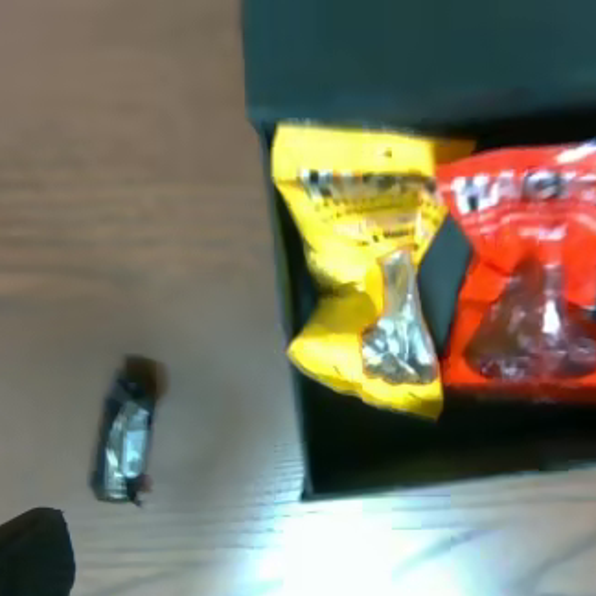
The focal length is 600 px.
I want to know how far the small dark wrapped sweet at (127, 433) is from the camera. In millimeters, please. 342 millimeters
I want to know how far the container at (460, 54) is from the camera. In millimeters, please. 269 millimeters
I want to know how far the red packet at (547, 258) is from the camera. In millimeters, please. 293 millimeters
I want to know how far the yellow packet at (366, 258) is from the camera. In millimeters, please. 289 millimeters
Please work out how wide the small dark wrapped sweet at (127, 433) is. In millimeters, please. 30 millimeters
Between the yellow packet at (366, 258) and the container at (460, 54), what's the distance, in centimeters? 10 centimeters
